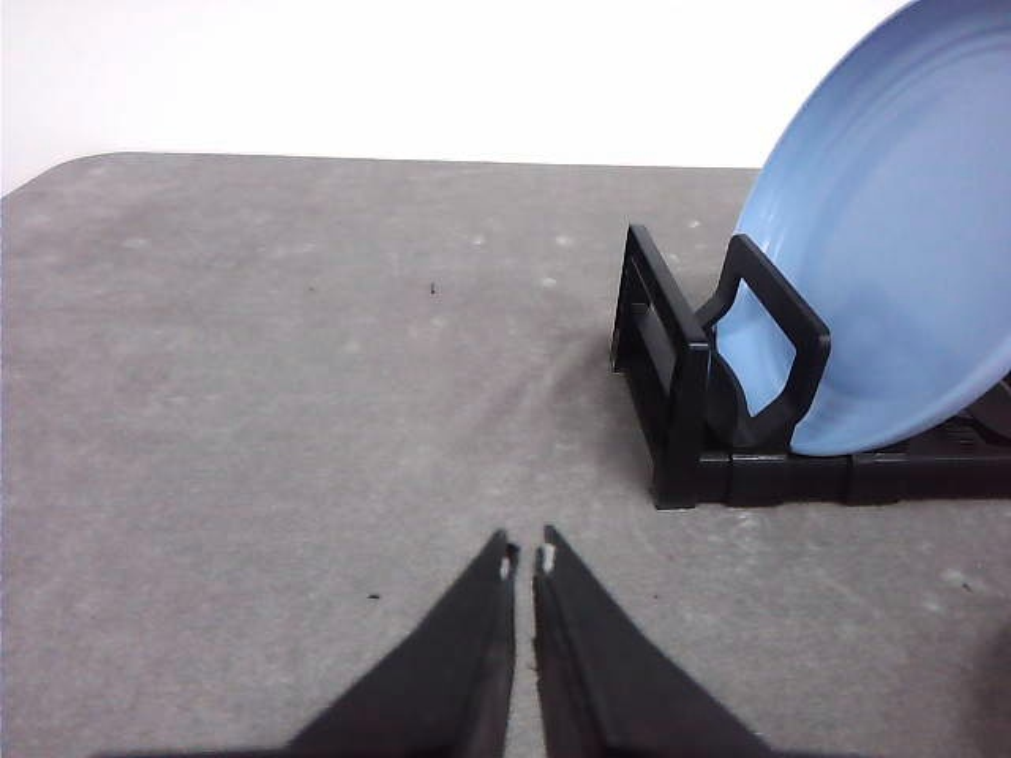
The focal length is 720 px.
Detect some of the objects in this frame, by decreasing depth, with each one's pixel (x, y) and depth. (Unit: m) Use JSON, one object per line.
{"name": "light blue plate", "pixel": [885, 201], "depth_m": 0.323}
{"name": "black dish rack", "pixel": [705, 446], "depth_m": 0.305}

